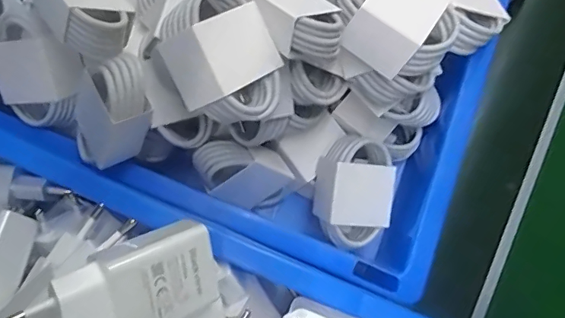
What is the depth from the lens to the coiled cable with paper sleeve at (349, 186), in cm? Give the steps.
Edge pixels: (354, 135), (354, 251)
Actual size across the view ~ 6.7 cm
Apparent size = 251 - 135 = 116 px
Focal length ~ 460 px
Distance = focal length * actual size / apparent size = 460 * 6.7 / 116 = 26.6 cm
